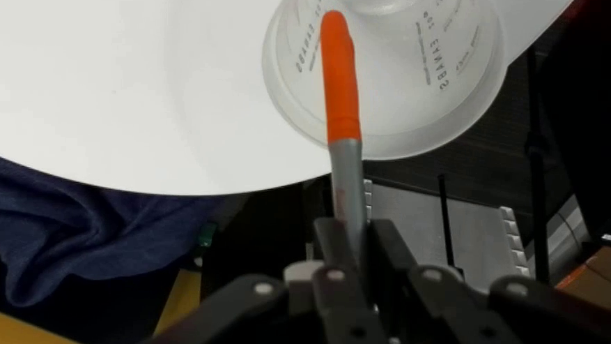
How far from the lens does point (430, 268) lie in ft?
0.434

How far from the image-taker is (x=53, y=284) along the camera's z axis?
2.209 ft

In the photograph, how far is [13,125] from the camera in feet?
1.301

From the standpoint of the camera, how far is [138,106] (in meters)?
0.371

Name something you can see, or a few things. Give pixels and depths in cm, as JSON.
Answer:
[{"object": "pen", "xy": [341, 85], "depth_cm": 17.6}]

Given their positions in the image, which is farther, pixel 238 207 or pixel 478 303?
pixel 238 207

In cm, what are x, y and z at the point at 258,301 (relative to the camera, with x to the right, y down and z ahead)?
(-1.1, 2.9, 11.3)

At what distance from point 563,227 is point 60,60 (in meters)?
1.246

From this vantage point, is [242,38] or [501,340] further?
[242,38]

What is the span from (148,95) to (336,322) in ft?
0.987

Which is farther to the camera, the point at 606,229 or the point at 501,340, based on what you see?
the point at 606,229

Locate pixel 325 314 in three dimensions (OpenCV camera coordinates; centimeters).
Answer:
(0.4, 2.9, 10.3)

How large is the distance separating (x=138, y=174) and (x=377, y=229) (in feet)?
1.016

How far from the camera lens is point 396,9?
0.297m

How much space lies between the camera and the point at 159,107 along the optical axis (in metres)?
0.369

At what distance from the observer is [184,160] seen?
1.328 ft

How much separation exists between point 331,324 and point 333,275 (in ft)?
0.090

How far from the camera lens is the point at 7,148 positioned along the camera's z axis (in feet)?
1.364
